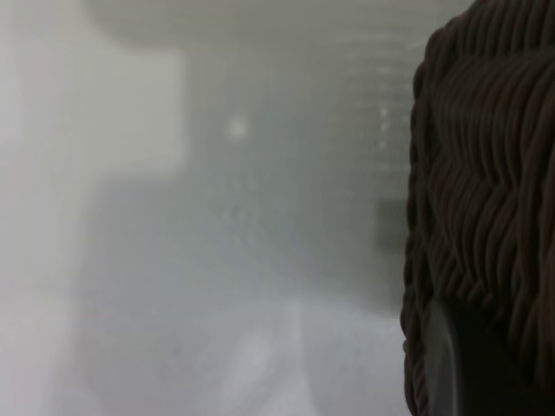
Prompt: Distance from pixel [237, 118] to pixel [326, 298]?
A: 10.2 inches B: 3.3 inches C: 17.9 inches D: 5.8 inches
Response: B: 3.3 inches

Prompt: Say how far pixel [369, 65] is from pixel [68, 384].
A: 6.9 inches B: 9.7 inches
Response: A: 6.9 inches

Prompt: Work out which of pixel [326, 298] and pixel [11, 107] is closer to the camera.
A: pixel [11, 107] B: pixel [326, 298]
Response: A: pixel [11, 107]

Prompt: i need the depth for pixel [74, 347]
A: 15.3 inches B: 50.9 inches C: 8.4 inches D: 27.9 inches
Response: C: 8.4 inches

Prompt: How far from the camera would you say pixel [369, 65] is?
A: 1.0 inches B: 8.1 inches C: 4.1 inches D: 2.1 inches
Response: B: 8.1 inches

